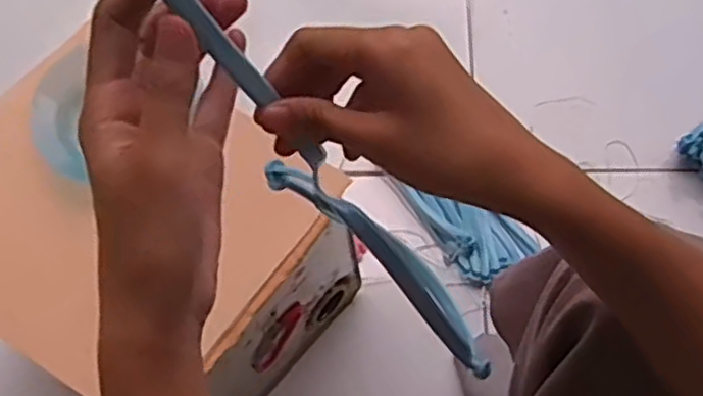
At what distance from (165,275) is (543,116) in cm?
64.4

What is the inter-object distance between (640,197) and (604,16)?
0.249 metres

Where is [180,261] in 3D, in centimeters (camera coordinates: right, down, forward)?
(-6.2, 2.4, 26.8)

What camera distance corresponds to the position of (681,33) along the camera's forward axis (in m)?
0.909

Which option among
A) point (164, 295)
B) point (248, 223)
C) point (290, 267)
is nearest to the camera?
point (164, 295)

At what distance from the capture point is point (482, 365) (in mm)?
407

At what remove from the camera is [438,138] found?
0.274m

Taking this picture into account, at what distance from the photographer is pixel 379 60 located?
28.2cm

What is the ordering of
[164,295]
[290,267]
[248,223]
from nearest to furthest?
1. [164,295]
2. [290,267]
3. [248,223]

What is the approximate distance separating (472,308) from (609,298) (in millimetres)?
422

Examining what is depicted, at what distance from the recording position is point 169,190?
26.0cm

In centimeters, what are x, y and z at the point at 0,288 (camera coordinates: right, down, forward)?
(-25.6, 6.8, 55.6)

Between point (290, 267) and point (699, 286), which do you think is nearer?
point (699, 286)

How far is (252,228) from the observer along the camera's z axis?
2.331ft

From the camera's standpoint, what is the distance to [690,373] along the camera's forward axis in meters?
0.304

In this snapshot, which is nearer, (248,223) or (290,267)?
(290,267)

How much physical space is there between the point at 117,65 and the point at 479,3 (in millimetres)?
718

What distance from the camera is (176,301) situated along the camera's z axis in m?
0.270

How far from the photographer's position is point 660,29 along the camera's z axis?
35.90 inches

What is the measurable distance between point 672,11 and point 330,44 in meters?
0.773

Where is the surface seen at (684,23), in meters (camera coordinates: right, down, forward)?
(0.441, -0.231, 0.907)

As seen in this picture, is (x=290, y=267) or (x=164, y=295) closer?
(x=164, y=295)

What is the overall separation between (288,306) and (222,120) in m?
0.324
